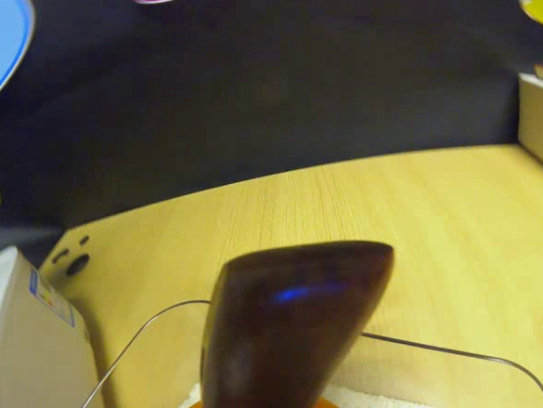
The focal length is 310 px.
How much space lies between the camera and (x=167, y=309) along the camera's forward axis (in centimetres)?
27.2

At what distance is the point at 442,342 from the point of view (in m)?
0.177

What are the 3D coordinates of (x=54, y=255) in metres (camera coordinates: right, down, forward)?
(-0.426, 0.091, 0.464)

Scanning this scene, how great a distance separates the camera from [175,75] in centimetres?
29.7

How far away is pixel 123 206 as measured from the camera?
1.511 ft

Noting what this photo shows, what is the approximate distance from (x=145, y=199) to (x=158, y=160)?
0.096m

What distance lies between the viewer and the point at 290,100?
34.5 cm

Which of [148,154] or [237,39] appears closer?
[237,39]

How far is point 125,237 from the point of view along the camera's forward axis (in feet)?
1.395

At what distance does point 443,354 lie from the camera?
169 mm

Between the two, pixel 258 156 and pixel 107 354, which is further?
pixel 258 156

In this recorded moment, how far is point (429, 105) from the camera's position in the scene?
0.352m

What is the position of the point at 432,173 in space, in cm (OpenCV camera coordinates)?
(21.7, -5.7, 36.4)

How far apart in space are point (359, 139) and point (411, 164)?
0.084 m

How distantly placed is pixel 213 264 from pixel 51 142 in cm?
29.6

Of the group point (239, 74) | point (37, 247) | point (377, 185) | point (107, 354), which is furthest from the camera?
point (37, 247)

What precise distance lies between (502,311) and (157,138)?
0.433 m

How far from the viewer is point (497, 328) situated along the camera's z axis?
0.168 meters

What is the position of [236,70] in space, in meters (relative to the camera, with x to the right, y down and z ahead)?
(-0.036, -0.174, 0.304)

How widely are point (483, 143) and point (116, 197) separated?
0.608 metres

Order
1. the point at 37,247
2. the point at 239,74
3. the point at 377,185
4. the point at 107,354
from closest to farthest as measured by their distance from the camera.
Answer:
1. the point at 107,354
2. the point at 239,74
3. the point at 377,185
4. the point at 37,247

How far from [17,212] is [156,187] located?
28.9 cm

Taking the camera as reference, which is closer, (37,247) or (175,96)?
(175,96)
